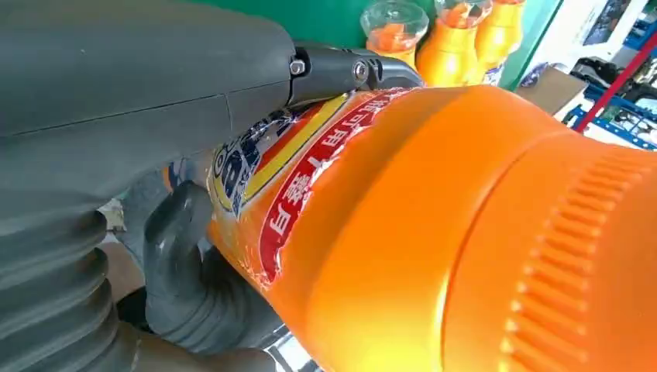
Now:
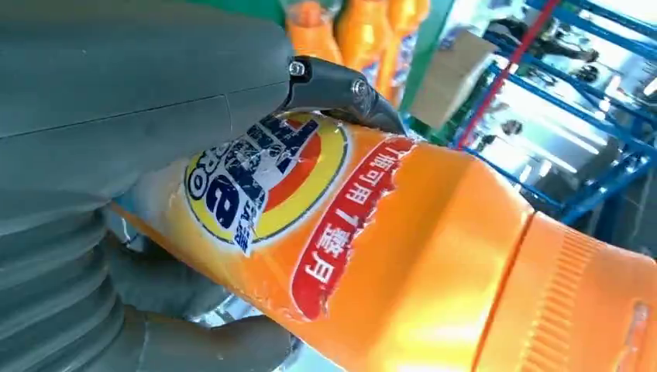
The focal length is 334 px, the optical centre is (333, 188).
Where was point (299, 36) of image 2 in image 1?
hidden
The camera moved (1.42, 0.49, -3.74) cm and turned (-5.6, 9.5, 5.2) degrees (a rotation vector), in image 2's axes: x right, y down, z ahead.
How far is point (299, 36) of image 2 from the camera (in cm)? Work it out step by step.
In image 1: hidden, so can't triangulate
Depth ≈ 34.6 cm
